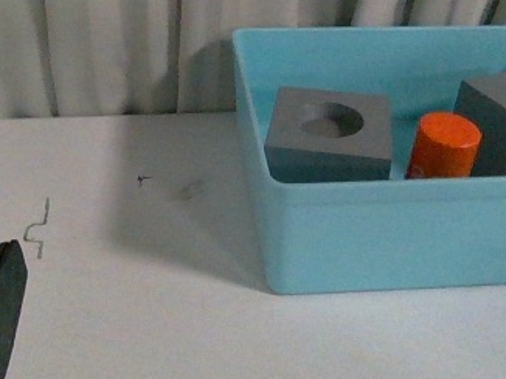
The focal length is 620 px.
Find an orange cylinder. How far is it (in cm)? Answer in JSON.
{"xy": [443, 145], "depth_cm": 44.9}
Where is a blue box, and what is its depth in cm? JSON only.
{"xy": [440, 230], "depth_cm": 40.4}
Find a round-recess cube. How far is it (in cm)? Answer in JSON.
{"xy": [332, 135], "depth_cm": 47.3}
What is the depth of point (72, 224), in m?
0.499
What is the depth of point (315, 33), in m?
0.583
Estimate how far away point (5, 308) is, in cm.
9.2
